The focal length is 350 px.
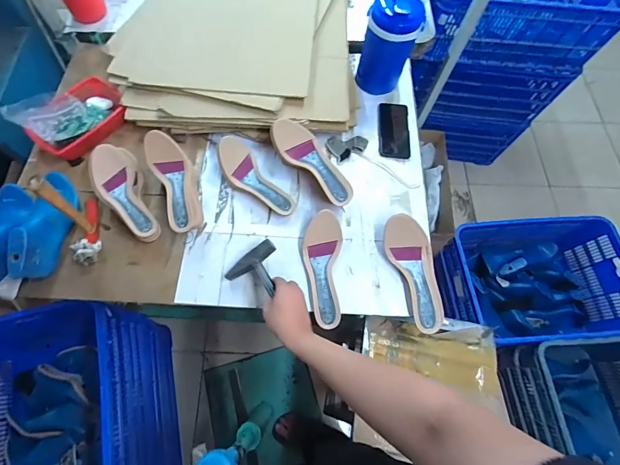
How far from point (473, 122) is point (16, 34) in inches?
67.62

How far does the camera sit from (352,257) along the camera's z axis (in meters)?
0.80

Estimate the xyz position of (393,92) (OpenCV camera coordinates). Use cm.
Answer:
(23.7, -40.5, 99.7)

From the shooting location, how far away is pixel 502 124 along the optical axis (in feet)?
5.34

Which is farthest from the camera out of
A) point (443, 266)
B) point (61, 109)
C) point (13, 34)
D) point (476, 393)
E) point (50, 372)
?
point (443, 266)

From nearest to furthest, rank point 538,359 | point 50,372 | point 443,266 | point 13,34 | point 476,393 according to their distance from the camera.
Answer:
point 476,393 → point 13,34 → point 50,372 → point 538,359 → point 443,266

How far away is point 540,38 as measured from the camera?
1.20 m

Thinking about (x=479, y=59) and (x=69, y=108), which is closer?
(x=69, y=108)

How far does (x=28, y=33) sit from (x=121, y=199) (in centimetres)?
67.5

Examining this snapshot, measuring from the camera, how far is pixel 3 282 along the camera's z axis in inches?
27.15

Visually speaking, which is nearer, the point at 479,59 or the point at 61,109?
the point at 61,109

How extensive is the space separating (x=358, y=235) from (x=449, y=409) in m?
0.47

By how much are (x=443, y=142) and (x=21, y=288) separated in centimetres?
144.6

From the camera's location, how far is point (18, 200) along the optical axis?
29.66 inches

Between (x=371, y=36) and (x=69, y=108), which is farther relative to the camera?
(x=371, y=36)

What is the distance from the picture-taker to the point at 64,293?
2.427 feet

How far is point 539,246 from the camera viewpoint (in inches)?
59.25

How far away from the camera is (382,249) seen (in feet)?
2.66

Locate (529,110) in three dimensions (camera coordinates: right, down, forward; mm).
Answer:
(938, -529, 1536)

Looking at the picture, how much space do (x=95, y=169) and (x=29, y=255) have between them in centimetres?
21.5

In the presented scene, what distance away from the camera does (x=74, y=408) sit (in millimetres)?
1054

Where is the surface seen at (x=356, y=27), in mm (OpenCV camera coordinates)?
(143, -638, 1056)

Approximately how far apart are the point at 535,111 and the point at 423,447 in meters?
1.60
